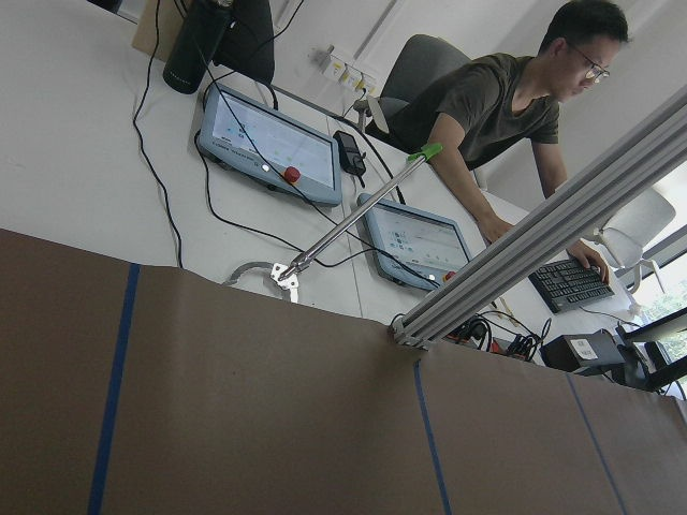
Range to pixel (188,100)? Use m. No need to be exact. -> 0.97
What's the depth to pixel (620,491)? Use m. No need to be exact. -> 0.83
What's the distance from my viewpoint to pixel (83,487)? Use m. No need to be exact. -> 0.41
